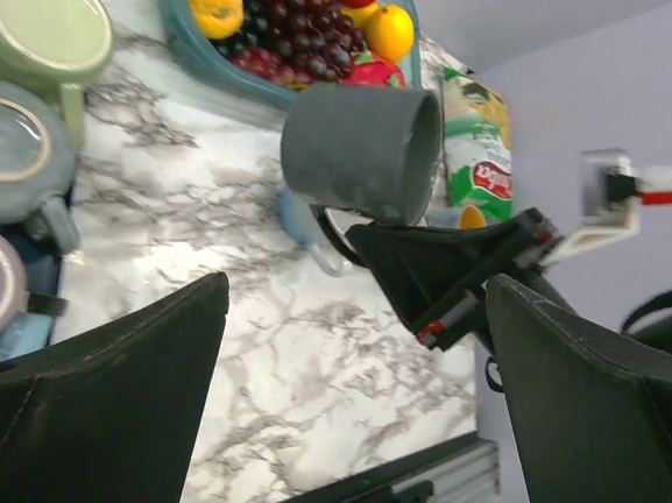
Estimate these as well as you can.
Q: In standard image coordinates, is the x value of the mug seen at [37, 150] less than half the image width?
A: Yes.
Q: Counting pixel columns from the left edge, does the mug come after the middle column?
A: No.
